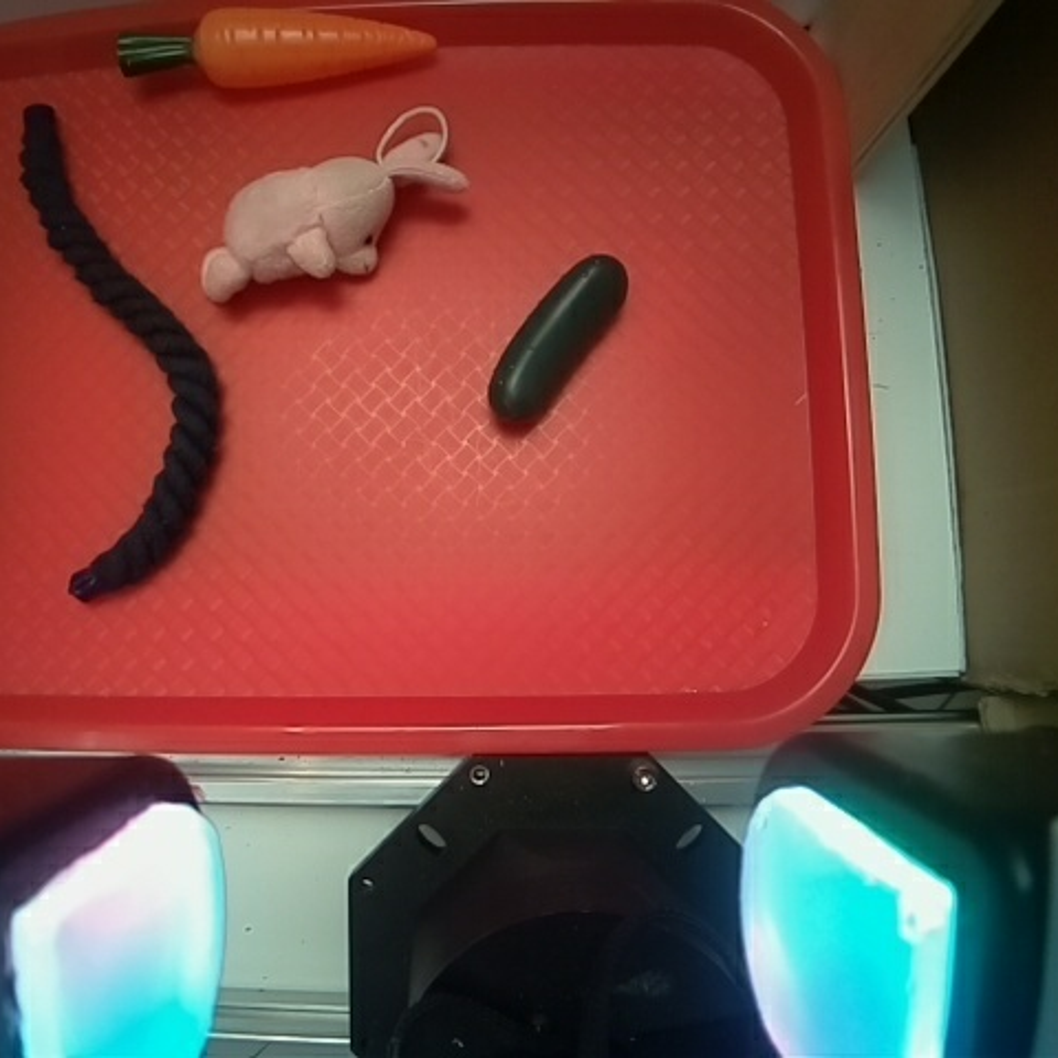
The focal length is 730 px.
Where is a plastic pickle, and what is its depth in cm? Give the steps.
Position in the image: (556, 336)
Endpoints: (497, 418), (616, 259)
Apparent span = √((616 - 497)² + (418 - 259)²) = 199 px
Real span ≈ 7.6 cm
Depth = focal length × real span / apparent span = 730 × 7.6 / 199 = 27.9 cm
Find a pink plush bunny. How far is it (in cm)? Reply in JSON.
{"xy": [316, 217], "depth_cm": 26.5}
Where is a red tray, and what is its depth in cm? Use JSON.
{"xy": [360, 640], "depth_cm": 28.8}
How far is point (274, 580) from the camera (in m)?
0.291
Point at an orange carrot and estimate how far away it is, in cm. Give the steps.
Position in the image: (303, 45)
Endpoints: (117, 49), (433, 49)
Apparent span = 433 - 117 = 316 px
Real span ≈ 13.4 cm
Depth = focal length × real span / apparent span = 730 × 13.4 / 316 = 31.0 cm
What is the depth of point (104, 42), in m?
0.301
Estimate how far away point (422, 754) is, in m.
0.272
